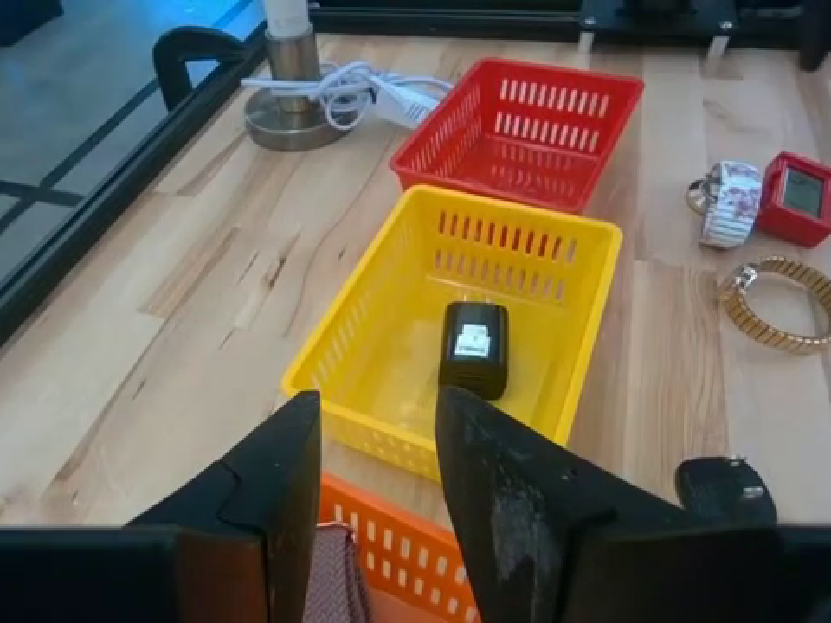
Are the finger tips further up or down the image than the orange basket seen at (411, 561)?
In the image, the finger tips appear further up.

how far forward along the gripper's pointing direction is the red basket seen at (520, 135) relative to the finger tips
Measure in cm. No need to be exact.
Close to 35 cm.

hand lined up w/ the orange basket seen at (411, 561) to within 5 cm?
no

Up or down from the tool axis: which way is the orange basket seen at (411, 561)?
For pointing at the orange basket seen at (411, 561), the required vertical shift in the gripper frame is down.

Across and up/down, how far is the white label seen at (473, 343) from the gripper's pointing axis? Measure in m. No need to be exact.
In the gripper's own frame, pointing the fingers straight at the white label seen at (473, 343) calls for a shift of 0.06 m right and 0.05 m down.

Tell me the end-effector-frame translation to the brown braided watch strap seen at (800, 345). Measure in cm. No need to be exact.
The gripper should go 22 cm right, 5 cm down and 16 cm forward.

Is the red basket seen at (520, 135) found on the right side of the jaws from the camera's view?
yes

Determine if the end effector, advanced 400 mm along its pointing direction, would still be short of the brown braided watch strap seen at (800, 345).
no

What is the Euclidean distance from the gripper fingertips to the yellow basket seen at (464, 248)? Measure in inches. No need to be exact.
I estimate 9 in.

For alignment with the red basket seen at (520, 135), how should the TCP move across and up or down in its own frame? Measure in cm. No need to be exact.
In the tool frame, pointing the fingers straight at the red basket seen at (520, 135) calls for a shift of 13 cm right and 4 cm up.

